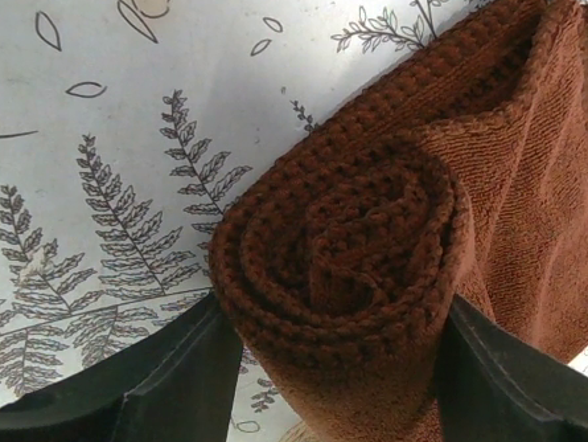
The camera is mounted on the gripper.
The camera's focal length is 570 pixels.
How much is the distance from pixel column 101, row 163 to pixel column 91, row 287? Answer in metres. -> 0.031 metres
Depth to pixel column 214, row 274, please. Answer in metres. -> 0.131 metres
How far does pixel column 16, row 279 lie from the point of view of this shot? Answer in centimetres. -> 12.6 centimetres
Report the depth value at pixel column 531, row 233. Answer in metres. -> 0.172 metres
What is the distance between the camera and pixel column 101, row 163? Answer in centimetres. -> 12.2 centimetres
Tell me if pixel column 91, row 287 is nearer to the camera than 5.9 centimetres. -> nope
